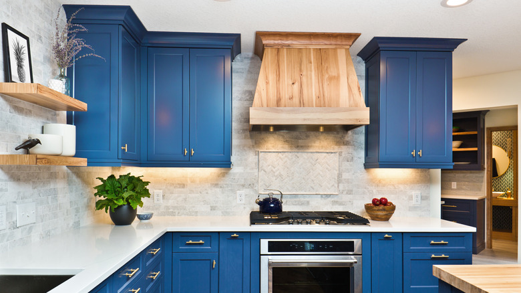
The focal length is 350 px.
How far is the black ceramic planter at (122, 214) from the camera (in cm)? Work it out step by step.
Endpoints: (108, 213), (136, 213)
Actual size ~ 21.7 cm
Size in pixels = 136 - 108 = 28 px
Distance from the camera = focal length * actual size / size in pixels = 350 * 21.7 / 28 = 271.2 cm
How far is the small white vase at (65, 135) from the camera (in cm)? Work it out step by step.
Endpoints: (42, 131), (76, 131)
Actual size ~ 20.0 cm
Size in pixels = 76 - 42 = 34 px
Distance from the camera = focal length * actual size / size in pixels = 350 * 20.0 / 34 = 205.9 cm
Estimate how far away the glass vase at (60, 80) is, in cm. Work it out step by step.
Endpoints: (61, 67), (61, 93)
Actual size ~ 15.4 cm
Size in pixels = 93 - 67 = 26 px
Distance from the camera = focal length * actual size / size in pixels = 350 * 15.4 / 26 = 207.3 cm
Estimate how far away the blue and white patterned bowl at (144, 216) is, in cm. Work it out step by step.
Endpoints: (136, 215), (153, 215)
Actual size ~ 14.2 cm
Size in pixels = 153 - 136 = 17 px
Distance from the camera = focal length * actual size / size in pixels = 350 * 14.2 / 17 = 292.4 cm
